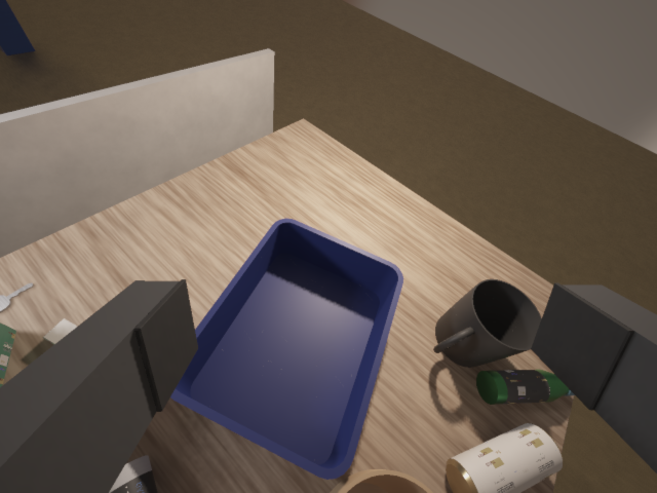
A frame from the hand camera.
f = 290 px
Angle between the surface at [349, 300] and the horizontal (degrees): 0
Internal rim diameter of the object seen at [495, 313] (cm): 9.4
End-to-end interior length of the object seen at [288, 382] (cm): 24.7
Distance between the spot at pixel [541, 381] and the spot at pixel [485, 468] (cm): 15.8
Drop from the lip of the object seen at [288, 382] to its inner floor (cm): 8.2
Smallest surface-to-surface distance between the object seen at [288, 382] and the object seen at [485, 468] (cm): 12.5
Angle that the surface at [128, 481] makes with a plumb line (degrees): 62
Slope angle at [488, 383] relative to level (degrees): 90
